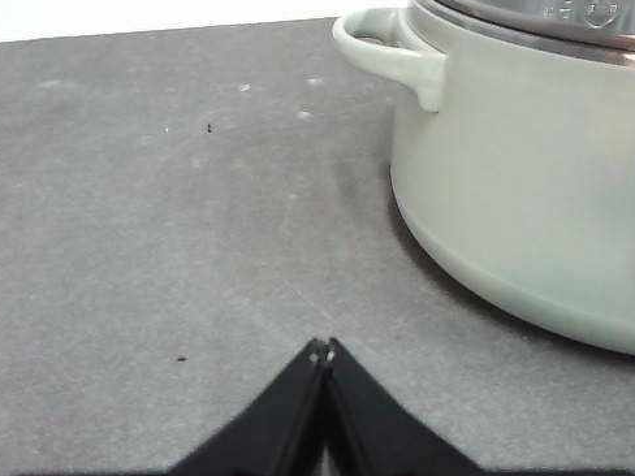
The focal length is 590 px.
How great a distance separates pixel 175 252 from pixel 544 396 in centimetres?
20.6

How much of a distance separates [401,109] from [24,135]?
0.34 meters

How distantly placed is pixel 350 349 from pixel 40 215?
0.744ft

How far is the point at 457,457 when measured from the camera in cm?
8.6

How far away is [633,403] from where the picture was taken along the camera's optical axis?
0.24m

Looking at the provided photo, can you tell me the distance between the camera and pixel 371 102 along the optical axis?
49.8 centimetres

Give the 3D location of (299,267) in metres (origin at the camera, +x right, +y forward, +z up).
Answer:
(-0.010, 0.322, -0.016)

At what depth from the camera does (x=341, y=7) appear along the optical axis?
725 millimetres

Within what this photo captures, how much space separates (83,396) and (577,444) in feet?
0.66

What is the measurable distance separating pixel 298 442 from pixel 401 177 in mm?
225

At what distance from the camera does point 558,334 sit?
272mm

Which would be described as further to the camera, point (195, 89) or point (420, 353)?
point (195, 89)

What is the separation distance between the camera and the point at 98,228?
361mm

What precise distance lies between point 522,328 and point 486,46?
0.13 metres

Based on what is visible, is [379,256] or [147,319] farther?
[379,256]

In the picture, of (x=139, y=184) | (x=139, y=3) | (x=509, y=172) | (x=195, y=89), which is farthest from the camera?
(x=139, y=3)

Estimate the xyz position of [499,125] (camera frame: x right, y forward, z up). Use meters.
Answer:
(0.068, 0.221, 0.042)

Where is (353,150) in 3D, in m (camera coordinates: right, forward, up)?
(0.026, 0.429, 0.064)

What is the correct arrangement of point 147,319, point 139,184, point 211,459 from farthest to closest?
point 139,184 > point 147,319 > point 211,459

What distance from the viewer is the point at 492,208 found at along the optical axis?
0.24 meters

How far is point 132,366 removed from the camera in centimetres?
26.9

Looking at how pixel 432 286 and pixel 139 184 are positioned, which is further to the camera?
pixel 139 184

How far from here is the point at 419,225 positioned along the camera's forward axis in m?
0.29
